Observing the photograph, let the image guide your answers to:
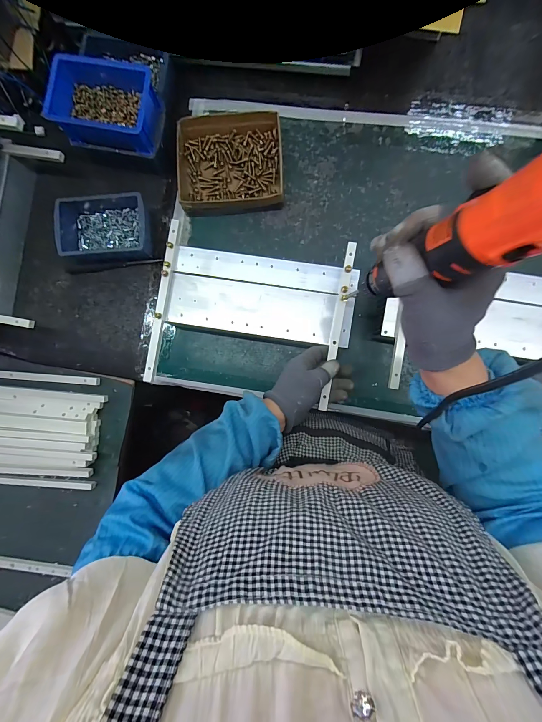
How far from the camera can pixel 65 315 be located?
0.54m

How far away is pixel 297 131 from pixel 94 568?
0.65 meters

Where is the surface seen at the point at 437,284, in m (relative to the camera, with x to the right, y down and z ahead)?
(0.116, -0.053, 0.207)

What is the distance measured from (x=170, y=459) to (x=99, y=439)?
25.8 cm

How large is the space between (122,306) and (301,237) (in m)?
0.34

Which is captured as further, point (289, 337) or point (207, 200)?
point (207, 200)

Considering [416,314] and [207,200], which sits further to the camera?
[207,200]

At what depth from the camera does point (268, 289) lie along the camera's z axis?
1.500ft

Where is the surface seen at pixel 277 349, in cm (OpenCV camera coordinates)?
(1.0, -2.0, 50.6)

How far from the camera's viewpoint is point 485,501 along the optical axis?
0.28 metres

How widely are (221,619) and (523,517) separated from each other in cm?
26.7

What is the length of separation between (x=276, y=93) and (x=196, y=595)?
0.70m

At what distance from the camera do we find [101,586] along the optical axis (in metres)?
0.20

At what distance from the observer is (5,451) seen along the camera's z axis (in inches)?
21.20

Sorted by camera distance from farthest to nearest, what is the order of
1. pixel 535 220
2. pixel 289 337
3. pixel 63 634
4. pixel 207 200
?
pixel 207 200
pixel 289 337
pixel 63 634
pixel 535 220

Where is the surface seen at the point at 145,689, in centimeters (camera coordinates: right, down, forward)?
(-5.8, 15.2, 13.8)

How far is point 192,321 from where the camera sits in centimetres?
45.7

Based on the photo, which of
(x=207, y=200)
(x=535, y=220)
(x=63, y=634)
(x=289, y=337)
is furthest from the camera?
(x=207, y=200)

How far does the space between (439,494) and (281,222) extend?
1.494 ft

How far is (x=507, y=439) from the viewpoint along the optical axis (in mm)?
255

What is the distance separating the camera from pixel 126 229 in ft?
1.70

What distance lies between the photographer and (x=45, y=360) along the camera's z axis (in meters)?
0.53

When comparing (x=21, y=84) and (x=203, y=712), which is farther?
(x=21, y=84)
